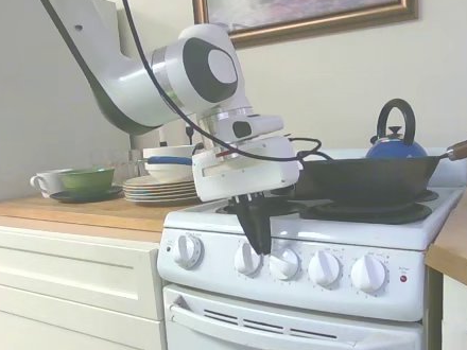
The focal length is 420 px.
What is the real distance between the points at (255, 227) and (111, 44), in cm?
32.2
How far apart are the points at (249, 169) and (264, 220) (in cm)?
8.9
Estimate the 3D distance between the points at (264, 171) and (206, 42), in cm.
18.7
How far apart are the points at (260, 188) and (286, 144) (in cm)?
7.4
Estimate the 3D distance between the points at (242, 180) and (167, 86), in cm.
18.1
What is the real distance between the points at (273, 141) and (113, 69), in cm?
22.5
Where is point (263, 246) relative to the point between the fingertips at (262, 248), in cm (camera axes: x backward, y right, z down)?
1.2, 0.3, -0.5
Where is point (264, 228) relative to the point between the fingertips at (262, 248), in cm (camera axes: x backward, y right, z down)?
1.2, 0.4, -3.3
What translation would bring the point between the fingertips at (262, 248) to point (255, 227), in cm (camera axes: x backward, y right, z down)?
1.7, -1.0, -3.5
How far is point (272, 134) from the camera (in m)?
0.60
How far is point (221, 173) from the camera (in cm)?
65.6
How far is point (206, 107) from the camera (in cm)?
54.2
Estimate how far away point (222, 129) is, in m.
0.60
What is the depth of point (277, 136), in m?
0.60
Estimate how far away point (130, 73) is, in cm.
53.1
